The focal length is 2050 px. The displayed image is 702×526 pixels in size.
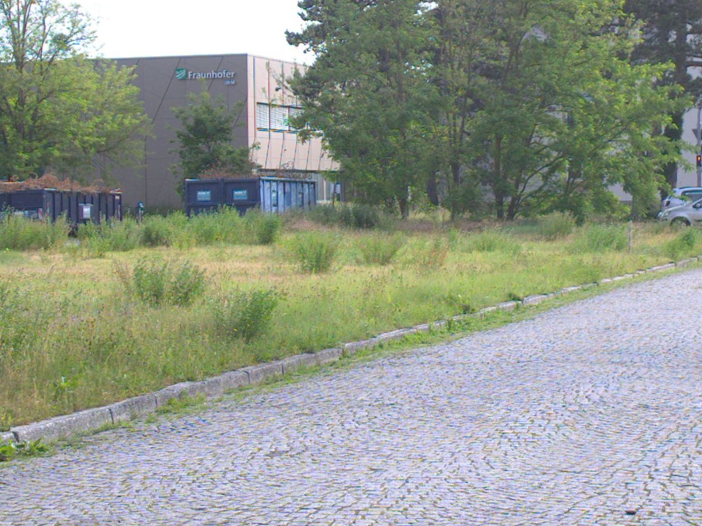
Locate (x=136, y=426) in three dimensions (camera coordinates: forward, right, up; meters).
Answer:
(14.63, -1.53, -1.16)

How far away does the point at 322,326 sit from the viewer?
820 inches

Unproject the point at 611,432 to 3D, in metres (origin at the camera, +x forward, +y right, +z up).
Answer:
(13.30, 1.68, -1.09)

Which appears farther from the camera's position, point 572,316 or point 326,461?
point 572,316

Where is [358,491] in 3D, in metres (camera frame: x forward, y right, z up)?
(10.72, 0.04, -1.18)

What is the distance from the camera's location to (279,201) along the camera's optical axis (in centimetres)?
6275

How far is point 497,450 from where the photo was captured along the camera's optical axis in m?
12.5

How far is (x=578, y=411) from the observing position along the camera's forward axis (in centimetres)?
1439

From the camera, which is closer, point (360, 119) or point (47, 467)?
point (47, 467)

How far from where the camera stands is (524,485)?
1102 cm

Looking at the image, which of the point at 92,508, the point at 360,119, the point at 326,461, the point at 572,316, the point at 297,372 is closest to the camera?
the point at 92,508

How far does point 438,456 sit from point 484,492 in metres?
1.62

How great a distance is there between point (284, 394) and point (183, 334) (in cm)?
243

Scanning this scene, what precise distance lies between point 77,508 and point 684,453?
12.7 ft

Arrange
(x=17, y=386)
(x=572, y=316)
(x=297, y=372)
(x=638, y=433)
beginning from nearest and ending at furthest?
(x=638, y=433) → (x=17, y=386) → (x=297, y=372) → (x=572, y=316)

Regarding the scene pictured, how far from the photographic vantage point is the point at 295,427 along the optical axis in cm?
1393

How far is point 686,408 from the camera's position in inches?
576

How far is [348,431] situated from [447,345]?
8757mm

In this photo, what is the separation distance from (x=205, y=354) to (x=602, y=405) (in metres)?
4.35

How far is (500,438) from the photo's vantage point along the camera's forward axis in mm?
13107

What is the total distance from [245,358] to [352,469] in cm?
608

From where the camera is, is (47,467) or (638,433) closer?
(47,467)

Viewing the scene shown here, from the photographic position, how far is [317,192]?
6664cm
